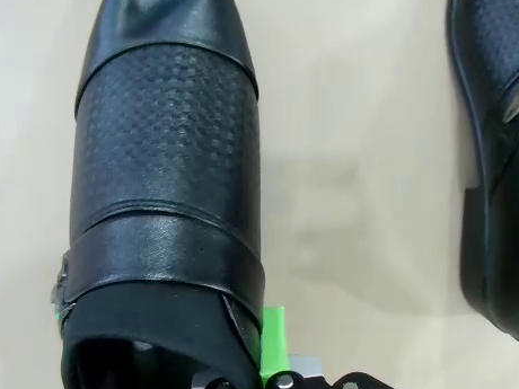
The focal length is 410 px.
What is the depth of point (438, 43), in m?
0.203
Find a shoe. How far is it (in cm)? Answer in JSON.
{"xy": [160, 289], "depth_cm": 11.1}
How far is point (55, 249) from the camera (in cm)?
20.4
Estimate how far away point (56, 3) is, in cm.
19.2
